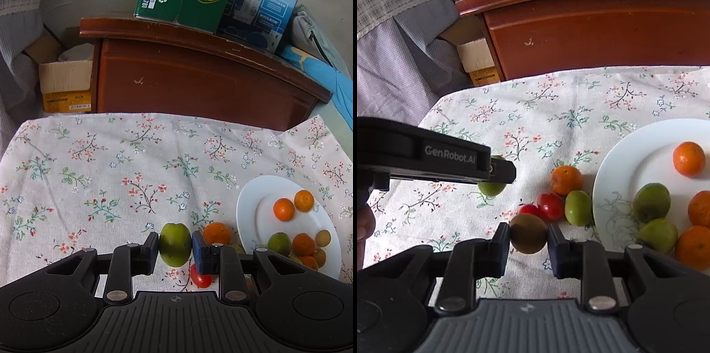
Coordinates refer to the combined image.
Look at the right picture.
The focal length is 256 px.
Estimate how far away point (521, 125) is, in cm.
33.4
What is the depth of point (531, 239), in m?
0.131
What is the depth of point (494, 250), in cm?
9.8
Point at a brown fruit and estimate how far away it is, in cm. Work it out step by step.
Position in the image: (528, 233)
Edges: (528, 213), (528, 254)
Span in pixels = 254 - 213 = 41 px
Actual span ≈ 2.2 cm
Depth = focal length * actual span / span in pixels = 256 * 2.2 / 41 = 13.7 cm
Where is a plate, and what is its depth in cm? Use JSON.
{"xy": [629, 158], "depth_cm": 23.0}
